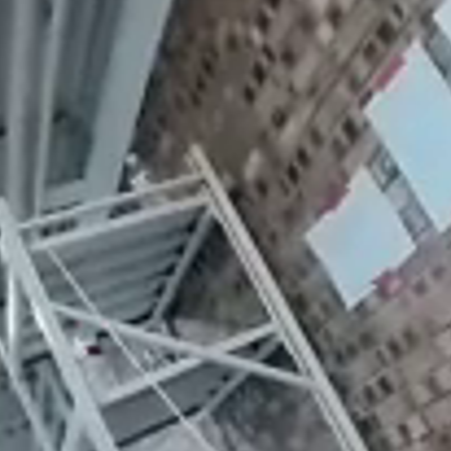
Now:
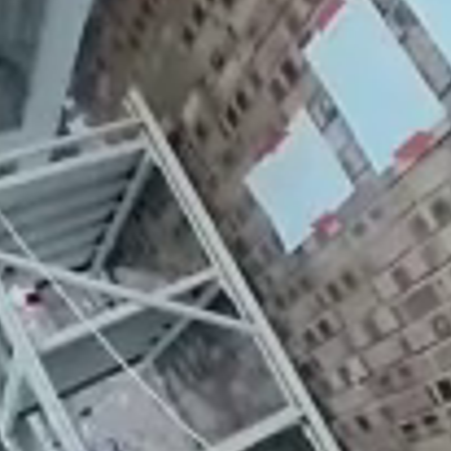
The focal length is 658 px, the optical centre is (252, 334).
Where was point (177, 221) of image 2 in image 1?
[237, 275]
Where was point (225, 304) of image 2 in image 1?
[284, 358]
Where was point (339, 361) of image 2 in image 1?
[399, 418]
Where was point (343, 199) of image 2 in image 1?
[405, 257]
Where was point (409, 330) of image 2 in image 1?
out of view
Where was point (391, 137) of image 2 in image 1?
out of view
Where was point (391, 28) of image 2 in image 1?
out of view
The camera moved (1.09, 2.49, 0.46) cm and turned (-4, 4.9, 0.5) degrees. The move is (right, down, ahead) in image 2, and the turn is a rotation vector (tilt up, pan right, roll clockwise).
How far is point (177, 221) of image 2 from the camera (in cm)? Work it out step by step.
In image 1: (237, 275)
Lens distortion: small
Corrected for the turn = (237, 275) rotated by (4, -4.9, -0.5) degrees = (179, 228)
Shift in y = 228 - 221 = 7 px, too small to triangulate
Depth by eye: about 196.5 cm
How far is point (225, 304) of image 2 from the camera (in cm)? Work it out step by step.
In image 1: (284, 358)
Lens distortion: small
Corrected for the turn = (284, 358) rotated by (4, -4.9, -0.5) degrees = (228, 312)
Shift in y = 312 - 304 = 8 px, too small to triangulate
Depth by eye: about 181.8 cm
